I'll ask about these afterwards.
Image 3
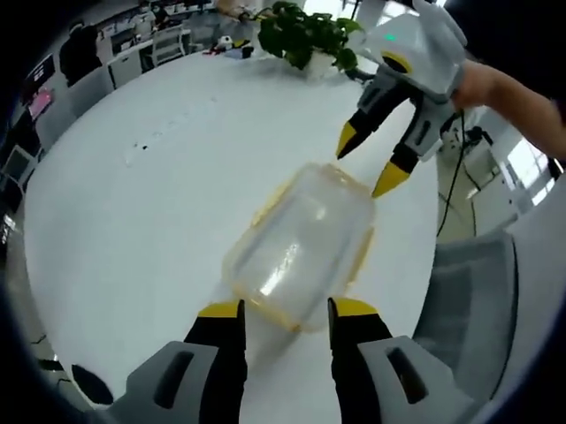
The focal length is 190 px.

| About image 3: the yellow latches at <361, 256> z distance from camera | 254 mm |
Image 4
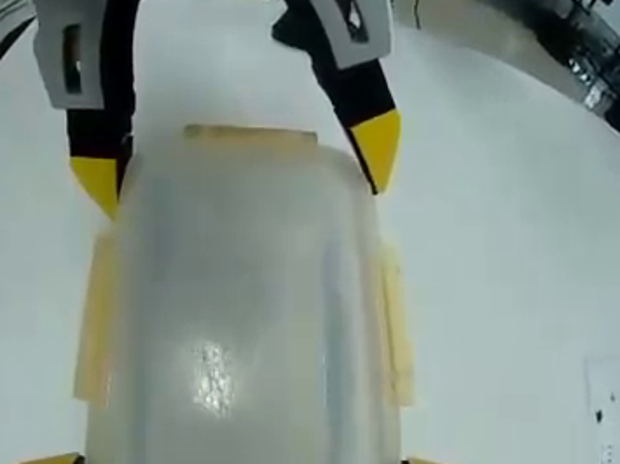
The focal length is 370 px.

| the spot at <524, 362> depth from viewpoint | 226 mm |
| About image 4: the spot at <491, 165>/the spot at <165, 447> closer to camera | The spot at <165, 447> |
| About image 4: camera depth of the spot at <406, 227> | 255 mm |
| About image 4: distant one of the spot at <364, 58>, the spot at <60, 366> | The spot at <60, 366> |
